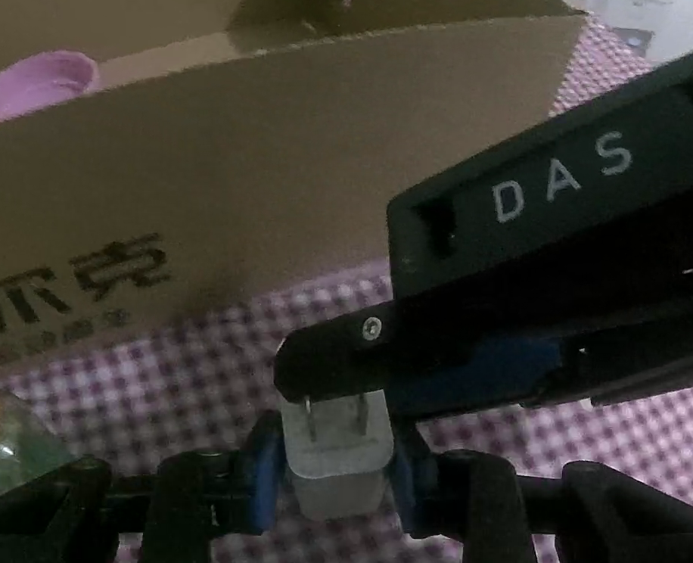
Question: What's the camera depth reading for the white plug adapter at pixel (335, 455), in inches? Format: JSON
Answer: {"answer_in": 4.8}

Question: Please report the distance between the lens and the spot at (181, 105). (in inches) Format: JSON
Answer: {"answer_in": 5.2}

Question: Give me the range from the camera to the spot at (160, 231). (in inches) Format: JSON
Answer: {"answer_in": 6.4}

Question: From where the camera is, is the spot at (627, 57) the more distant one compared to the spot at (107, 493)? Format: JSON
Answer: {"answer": true}

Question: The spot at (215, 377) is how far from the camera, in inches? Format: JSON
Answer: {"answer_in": 7.5}

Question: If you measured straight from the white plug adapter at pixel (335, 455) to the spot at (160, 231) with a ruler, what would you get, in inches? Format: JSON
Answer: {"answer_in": 3.4}

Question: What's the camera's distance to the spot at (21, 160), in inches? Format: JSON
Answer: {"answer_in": 4.7}

